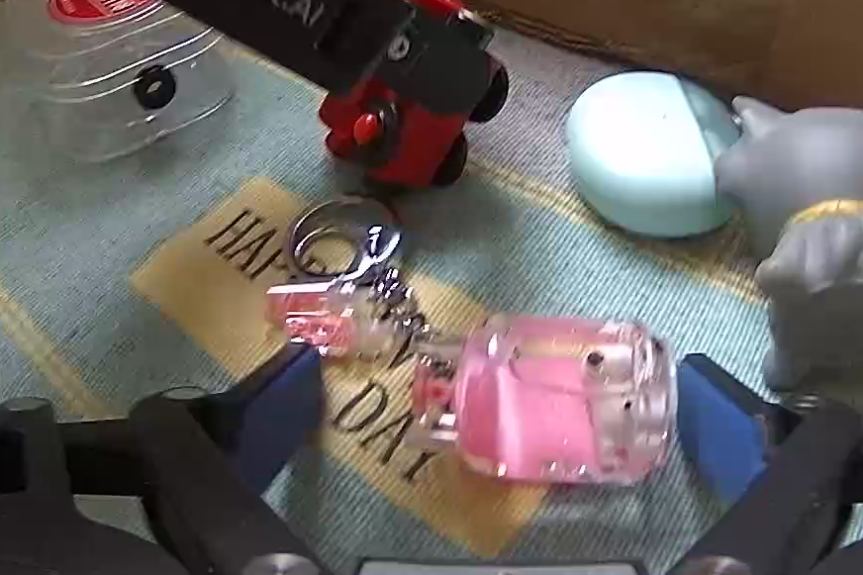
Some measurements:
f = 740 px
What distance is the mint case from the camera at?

189 millimetres.

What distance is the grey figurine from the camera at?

140 millimetres.

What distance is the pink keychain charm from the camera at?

124 millimetres.

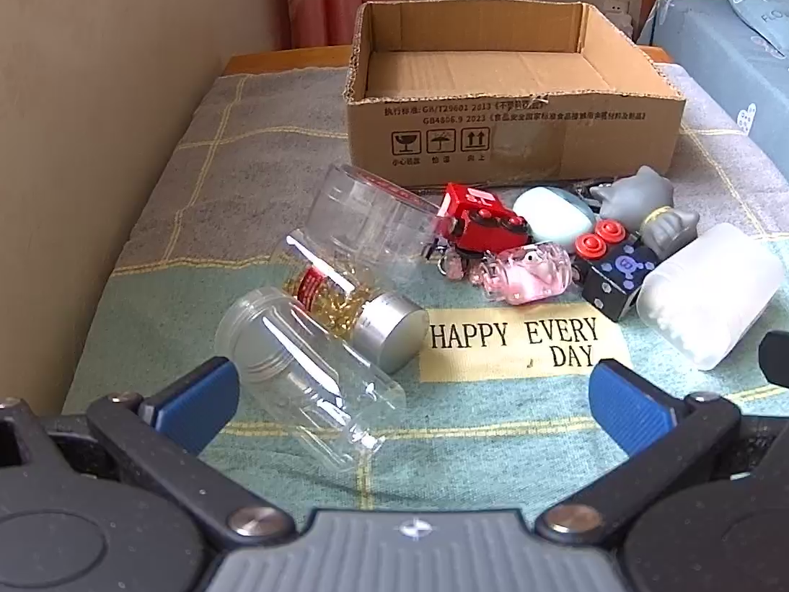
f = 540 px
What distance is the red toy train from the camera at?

318 millimetres.

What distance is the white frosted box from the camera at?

265 millimetres.

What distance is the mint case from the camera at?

345 millimetres.

